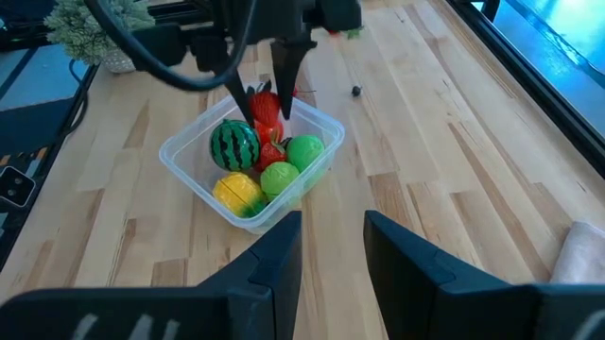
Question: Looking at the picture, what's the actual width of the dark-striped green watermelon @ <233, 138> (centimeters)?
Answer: The dark-striped green watermelon @ <233, 138>: about 5.8 cm.

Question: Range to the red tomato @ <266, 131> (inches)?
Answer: Estimated at 14.7 in.

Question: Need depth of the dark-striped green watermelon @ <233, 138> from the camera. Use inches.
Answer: I'd estimate 14.5 in.

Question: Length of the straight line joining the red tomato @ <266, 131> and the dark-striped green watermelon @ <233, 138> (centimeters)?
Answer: Roughly 3.9 cm in a straight line.

